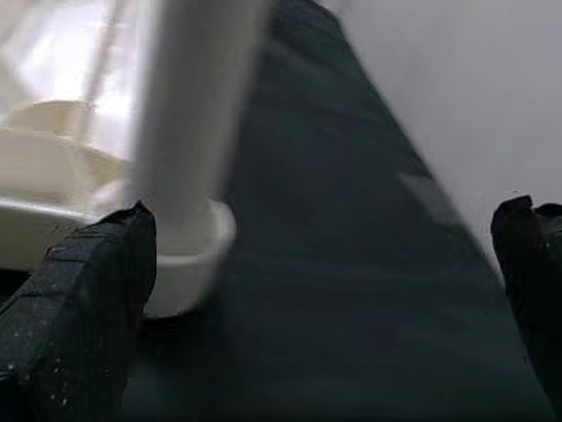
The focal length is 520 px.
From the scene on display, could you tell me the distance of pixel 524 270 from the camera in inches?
3.58

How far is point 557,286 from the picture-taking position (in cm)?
8.1

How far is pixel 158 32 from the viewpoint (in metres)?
0.157

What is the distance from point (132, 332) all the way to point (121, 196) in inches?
4.11

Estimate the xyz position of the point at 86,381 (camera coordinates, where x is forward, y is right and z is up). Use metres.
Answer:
(0.073, -0.027, -0.023)

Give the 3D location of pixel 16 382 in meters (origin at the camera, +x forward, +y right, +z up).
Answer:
(0.060, -0.030, -0.019)

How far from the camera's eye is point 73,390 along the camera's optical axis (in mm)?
70

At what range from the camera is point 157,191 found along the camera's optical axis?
18.2 cm

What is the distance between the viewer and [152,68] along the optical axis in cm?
16.3

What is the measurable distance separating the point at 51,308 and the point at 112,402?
0.085 feet

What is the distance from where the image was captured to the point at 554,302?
0.082m

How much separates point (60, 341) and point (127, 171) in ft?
0.418

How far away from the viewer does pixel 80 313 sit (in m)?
0.071

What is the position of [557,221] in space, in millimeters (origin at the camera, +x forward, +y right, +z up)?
(88, 47, -2)

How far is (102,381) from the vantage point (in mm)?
80
